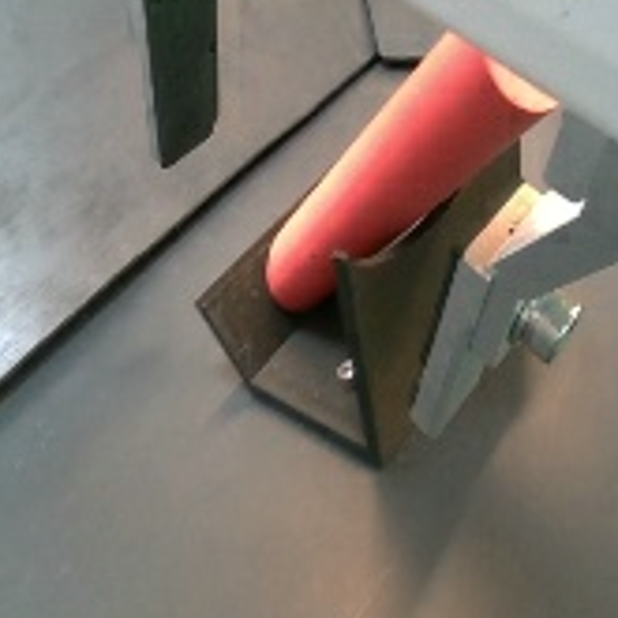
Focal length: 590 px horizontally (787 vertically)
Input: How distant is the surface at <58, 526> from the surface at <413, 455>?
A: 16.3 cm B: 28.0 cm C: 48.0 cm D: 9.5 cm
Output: A
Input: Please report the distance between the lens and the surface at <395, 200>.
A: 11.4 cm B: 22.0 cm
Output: B
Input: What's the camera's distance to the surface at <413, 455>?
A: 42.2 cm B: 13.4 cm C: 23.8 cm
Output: C
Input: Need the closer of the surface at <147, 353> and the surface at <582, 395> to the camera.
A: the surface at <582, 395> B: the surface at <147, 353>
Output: A
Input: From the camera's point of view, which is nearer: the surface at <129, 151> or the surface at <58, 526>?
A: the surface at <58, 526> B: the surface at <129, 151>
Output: A
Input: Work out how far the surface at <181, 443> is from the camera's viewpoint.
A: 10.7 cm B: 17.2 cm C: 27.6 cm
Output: C
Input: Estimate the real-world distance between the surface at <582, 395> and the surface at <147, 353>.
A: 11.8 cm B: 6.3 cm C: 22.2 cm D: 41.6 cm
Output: C
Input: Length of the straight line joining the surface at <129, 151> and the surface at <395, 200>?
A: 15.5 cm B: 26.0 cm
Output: B
